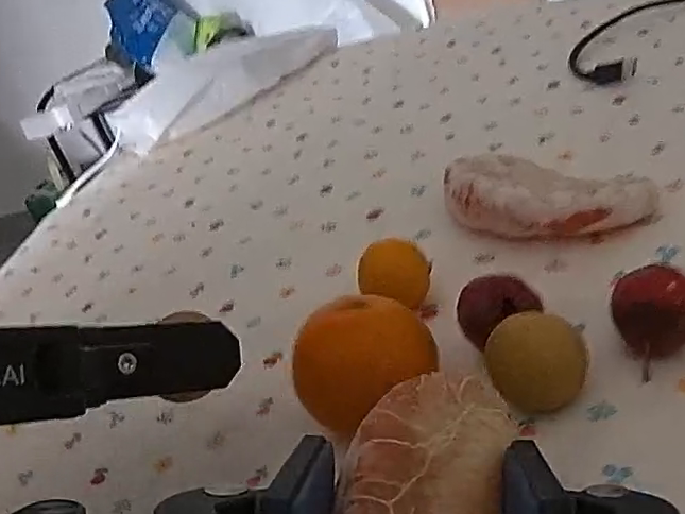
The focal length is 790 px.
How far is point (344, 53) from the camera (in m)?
0.530
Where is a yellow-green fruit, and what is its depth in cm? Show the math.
Position in the image: (538, 358)
Edge pixels: (485, 362), (587, 362)
Apparent size = 587 − 485 = 102 px
Physical size ≈ 2.6 cm
Distance from the camera = focal length × physical size ÷ apparent size = 790 × 2.6 ÷ 102 = 20.1 cm
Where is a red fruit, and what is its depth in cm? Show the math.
Position in the image: (656, 300)
Edge pixels: (638, 269), (680, 349)
Apparent size = √((680 − 638)² + (349 − 269)²) = 90 px
Physical size ≈ 2.4 cm
Distance from the camera = focal length × physical size ÷ apparent size = 790 × 2.4 ÷ 90 = 21.1 cm
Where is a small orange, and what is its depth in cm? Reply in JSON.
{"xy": [391, 267], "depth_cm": 24.7}
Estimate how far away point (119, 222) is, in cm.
42.3
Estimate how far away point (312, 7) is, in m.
1.778
